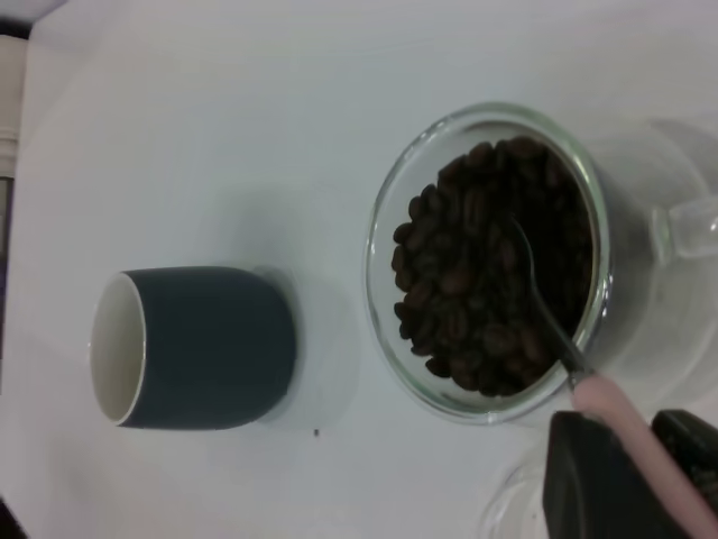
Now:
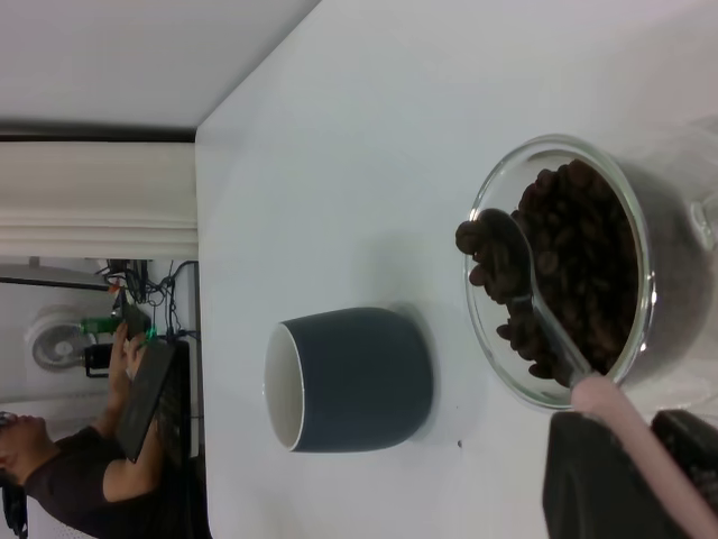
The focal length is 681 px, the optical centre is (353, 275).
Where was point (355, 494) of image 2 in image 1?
[181, 470]
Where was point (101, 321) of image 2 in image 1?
out of view
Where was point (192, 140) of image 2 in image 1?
[25, 37]
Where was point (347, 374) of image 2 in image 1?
[200, 344]
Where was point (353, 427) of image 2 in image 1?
[200, 405]
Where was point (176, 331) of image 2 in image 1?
out of view
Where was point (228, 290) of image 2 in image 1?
[50, 221]
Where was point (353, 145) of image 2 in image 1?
[231, 78]
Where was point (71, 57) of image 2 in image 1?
out of view
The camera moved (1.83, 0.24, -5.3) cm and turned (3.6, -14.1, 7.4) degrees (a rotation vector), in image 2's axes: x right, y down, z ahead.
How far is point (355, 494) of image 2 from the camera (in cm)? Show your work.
Same point in image 1: (181, 470)
Lens distortion: small
Without the rotation = (181, 470) rotated by (-3.6, 14.1, -7.4) degrees = (379, 521)
Disparity in y = 521 - 494 = 27 px
Pixels from centre = 521 - 275 = 246 px
Depth = (focal length * move down - pixels from centre * move ahead) / disparity = (681 * 0.24 - 246 * (-5.3)) / 27 = (163.44 - (-1303.8)) / 27 = 1467.24 / 27 = 54.3 cm
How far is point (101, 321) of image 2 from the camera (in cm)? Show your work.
Same point in image 1: out of view, so can't triangulate
Depth: about 235.6 cm
